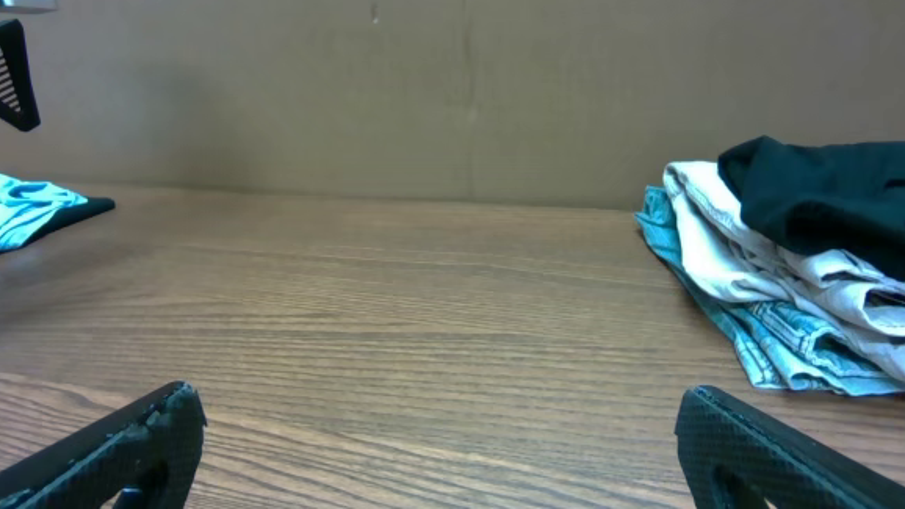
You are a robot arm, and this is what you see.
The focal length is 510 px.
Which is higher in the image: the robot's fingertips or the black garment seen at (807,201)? the black garment seen at (807,201)
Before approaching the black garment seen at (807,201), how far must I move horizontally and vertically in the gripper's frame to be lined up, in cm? 22.6 to the right; 4.4 down
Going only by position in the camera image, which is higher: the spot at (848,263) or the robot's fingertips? the spot at (848,263)
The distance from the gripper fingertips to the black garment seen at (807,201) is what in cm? 31.7
